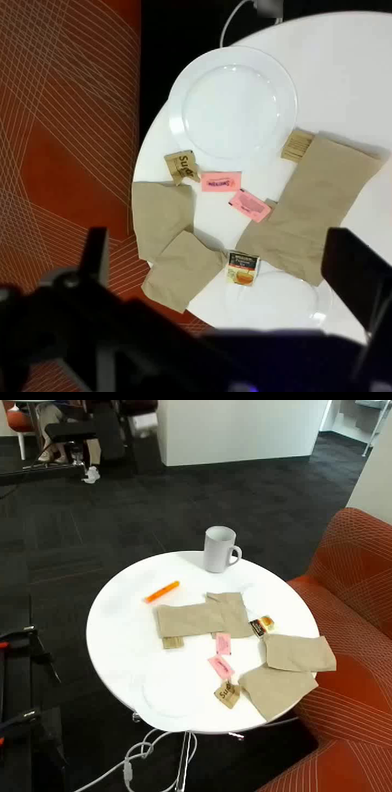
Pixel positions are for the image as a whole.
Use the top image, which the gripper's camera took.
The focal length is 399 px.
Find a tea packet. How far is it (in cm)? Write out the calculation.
Pixel: (243, 268)
Opposite edges: (227, 265), (256, 272)
Size in the image = √((256 − 227)² + (272 − 265)²) = 30 px
Physical size ≈ 5.1 cm
Depth = focal length × physical size ÷ size in the image = 399 × 5.1 ÷ 30 = 67.8 cm
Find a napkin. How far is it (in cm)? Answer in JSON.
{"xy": [324, 185], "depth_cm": 61.4}
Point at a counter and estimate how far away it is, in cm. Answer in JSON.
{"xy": [359, 65], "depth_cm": 53.5}
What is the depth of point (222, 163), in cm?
63.0
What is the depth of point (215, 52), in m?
0.555
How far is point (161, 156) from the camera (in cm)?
64.4
